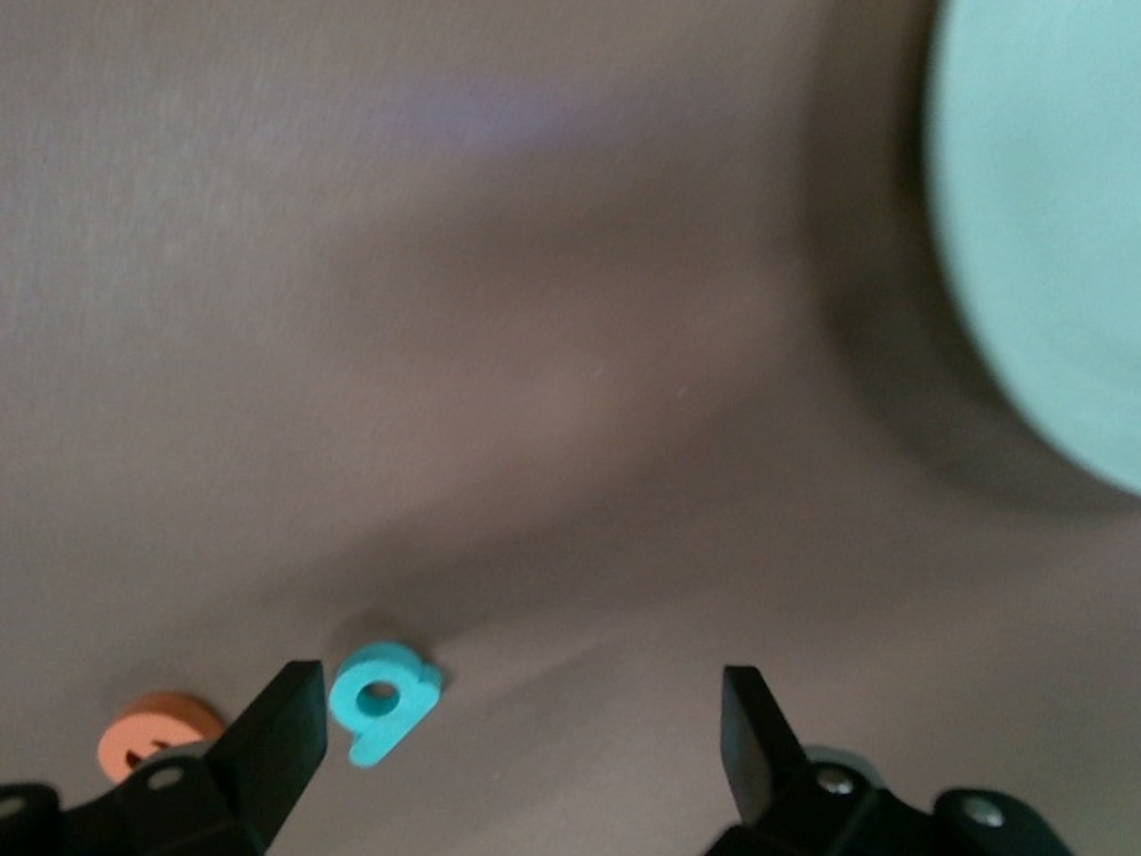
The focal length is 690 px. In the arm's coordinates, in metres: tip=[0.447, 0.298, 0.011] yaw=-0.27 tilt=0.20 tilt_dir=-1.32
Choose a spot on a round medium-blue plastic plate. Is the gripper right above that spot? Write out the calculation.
Round medium-blue plastic plate: pixel (1036, 79)
Spot straight below the gripper: (525, 633)
Gap right in the image ≈ 0.114 m
Gap up in the image ≈ 0.134 m
Image right, in the arm's axes = (cos(yaw), sin(yaw)) = (cos(-0.27), sin(-0.27)) = (0.964, -0.267)
Image up, in the arm's axes = (-sin(yaw), cos(yaw)) = (0.267, 0.964)
Move = gap right * image right + gap up * image up = 0.114 * (0.964, -0.267) + 0.134 * (0.267, 0.964) = (0.146, 0.099) m
New position = tip + move = (0.447, 0.298) + (0.146, 0.099) = (0.593, 0.397) m
Distance to move = sqrt(0.146^2 + 0.099^2) = 0.176 m
Lined up (within 0.02 m)? 0.176 >= 0.02, so no
